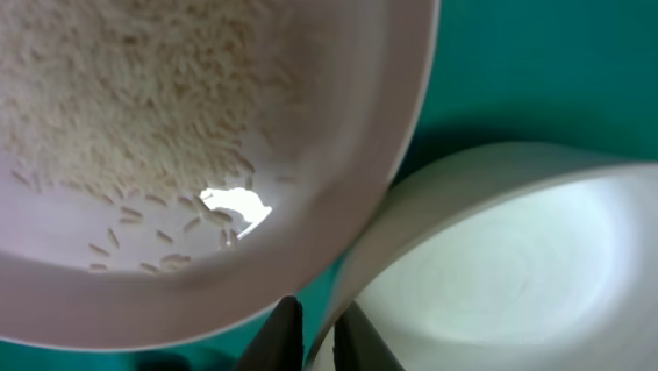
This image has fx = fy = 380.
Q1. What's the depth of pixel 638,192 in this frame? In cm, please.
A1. 11.3 centimetres

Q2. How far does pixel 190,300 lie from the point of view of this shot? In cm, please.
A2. 12.0 centimetres

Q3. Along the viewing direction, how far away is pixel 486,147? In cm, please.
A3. 11.1 centimetres

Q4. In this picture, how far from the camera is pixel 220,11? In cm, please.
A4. 8.6 centimetres

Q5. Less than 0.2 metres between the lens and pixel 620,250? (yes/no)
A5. Yes

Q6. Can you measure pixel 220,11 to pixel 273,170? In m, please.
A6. 0.043 metres

